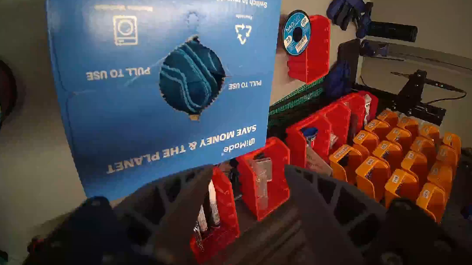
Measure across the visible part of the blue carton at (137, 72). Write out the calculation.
Real size ≈ 17.9 cm
Edge pixels: (51, 66), (271, 83)
Size in the image = √((271 - 51)² + (83 - 66)²) = 221 px
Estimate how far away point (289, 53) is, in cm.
45.3
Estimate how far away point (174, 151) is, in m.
0.18
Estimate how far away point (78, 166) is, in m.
0.13
